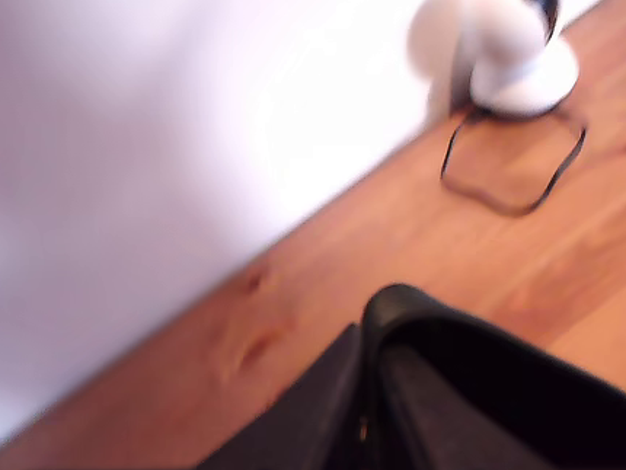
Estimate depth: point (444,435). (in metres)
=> From where the picture was taken, point (444,435) is about 0.087 metres away.
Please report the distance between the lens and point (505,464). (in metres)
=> The estimated depth of point (505,464) from the camera is 0.079 metres.
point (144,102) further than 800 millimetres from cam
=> no
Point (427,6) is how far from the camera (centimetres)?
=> Measured from the camera, point (427,6) is 54.3 centimetres away.
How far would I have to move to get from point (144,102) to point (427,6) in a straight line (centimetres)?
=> As the crow flies, point (144,102) to point (427,6) is 24.6 centimetres.
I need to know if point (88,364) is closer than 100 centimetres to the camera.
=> yes
